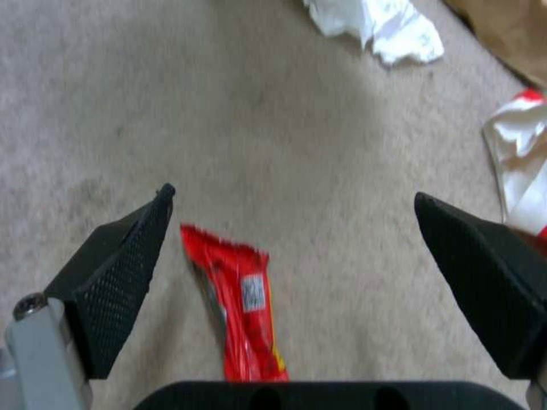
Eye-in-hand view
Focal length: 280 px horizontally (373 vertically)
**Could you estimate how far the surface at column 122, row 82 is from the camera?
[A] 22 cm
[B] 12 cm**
A

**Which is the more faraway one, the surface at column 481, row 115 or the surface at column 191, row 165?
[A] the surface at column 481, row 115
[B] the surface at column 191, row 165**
A

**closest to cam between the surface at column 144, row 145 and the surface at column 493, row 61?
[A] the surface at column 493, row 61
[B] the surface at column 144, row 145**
B

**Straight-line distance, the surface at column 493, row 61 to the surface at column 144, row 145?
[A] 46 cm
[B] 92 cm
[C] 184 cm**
A

